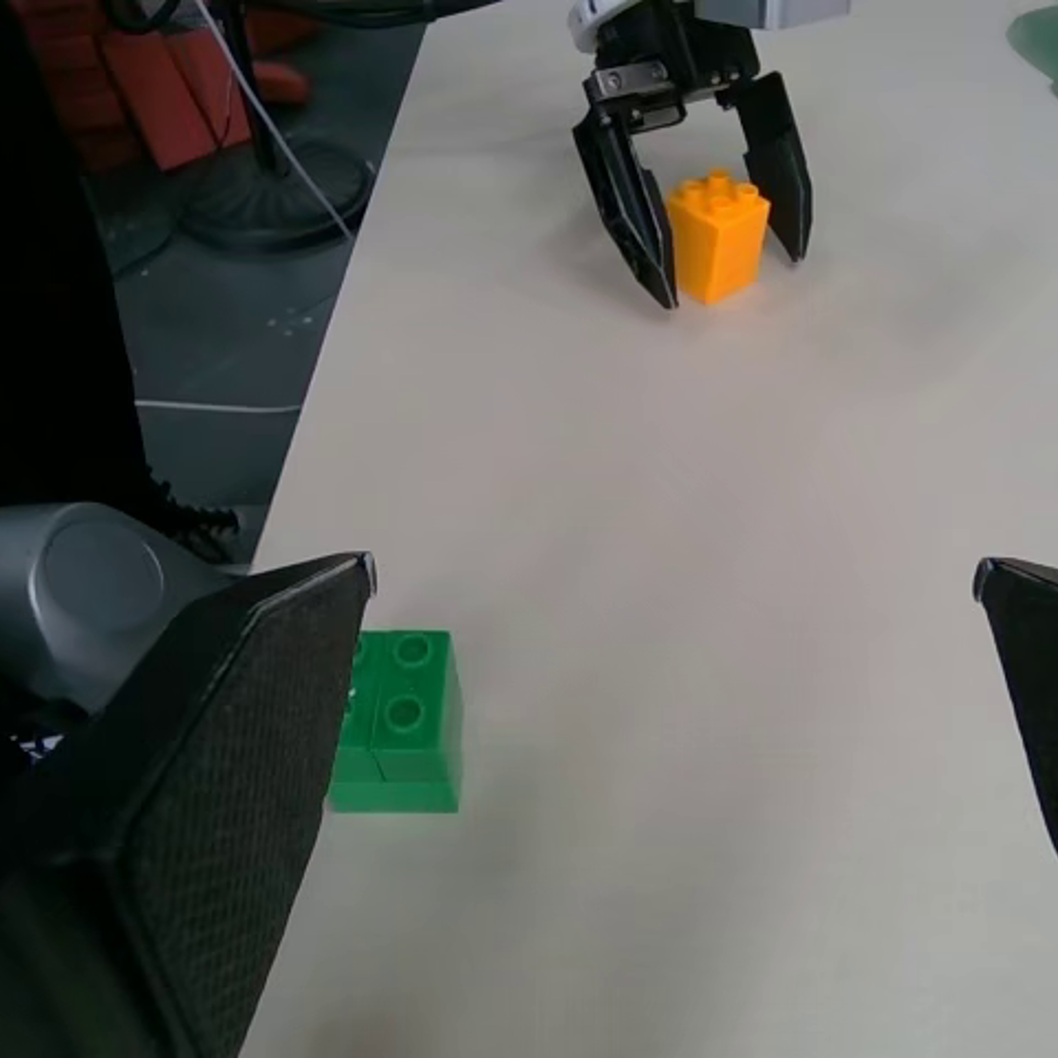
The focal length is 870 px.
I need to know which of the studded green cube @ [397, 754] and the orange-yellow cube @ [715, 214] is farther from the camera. the orange-yellow cube
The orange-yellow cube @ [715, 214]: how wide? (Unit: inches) 1.5 inches
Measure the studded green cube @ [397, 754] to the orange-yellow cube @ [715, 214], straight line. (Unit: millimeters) 250 millimeters
